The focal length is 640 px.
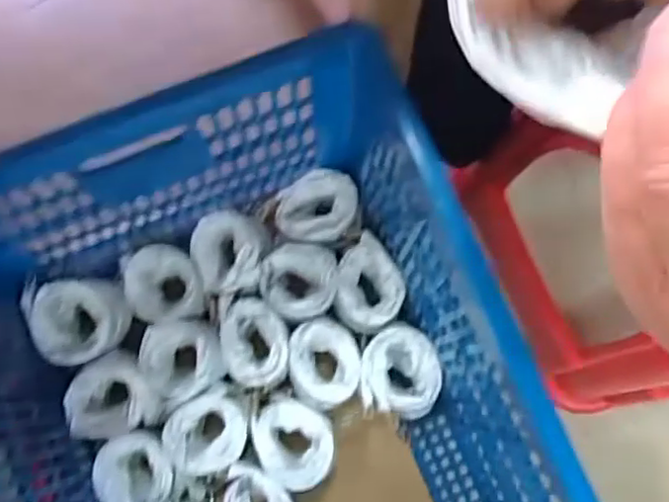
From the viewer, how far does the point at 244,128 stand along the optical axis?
657 mm

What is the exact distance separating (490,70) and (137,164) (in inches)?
18.92

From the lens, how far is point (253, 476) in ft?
2.551

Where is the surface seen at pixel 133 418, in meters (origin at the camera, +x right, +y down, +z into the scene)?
(-0.252, 0.210, 0.800)

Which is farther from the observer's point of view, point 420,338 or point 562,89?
point 420,338

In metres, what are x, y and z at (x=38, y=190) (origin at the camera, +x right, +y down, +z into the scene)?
(-0.277, -0.057, 0.596)

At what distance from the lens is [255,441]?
78.4 centimetres

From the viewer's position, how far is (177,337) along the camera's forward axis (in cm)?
81.6

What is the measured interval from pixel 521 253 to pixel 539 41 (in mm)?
638

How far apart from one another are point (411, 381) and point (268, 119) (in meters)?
0.393

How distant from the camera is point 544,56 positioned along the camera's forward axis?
0.222m

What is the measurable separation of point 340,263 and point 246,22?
0.497m

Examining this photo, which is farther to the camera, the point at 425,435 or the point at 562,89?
the point at 425,435

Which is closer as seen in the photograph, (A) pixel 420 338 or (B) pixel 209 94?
(B) pixel 209 94

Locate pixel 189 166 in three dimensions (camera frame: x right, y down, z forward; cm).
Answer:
(-15.6, -9.1, 68.6)

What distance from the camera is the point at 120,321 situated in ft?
2.765

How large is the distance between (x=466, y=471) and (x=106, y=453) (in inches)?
18.67

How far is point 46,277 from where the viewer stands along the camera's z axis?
0.790m

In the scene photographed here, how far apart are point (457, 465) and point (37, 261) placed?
0.605 m

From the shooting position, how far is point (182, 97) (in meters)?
0.551

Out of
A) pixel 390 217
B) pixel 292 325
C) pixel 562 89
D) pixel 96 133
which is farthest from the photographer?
pixel 292 325

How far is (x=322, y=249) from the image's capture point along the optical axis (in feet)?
2.733

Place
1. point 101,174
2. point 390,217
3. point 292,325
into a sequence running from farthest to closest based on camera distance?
point 292,325, point 390,217, point 101,174
